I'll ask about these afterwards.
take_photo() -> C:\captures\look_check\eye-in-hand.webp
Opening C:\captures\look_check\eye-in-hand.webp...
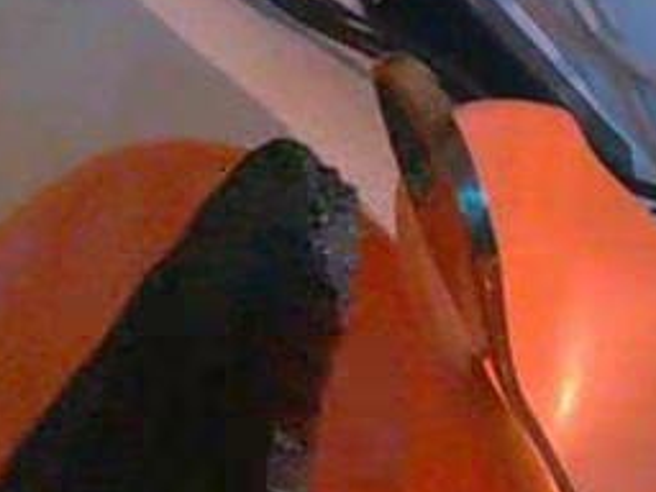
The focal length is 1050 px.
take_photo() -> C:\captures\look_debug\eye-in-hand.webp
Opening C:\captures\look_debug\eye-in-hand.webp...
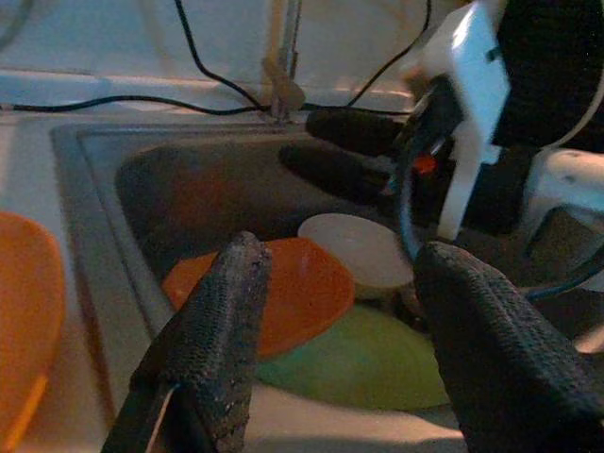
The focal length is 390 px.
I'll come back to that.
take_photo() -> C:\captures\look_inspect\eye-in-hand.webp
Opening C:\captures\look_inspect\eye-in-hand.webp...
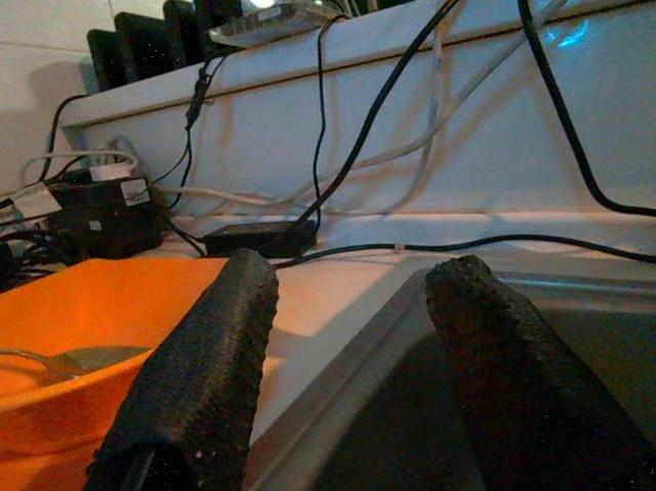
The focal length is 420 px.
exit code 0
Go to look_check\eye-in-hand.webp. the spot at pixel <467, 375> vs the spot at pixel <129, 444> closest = spot at pixel <129, 444>
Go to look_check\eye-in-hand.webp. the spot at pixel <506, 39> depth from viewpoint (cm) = 44
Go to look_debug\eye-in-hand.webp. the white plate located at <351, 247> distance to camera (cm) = 54
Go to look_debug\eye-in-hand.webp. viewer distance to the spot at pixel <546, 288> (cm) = 18
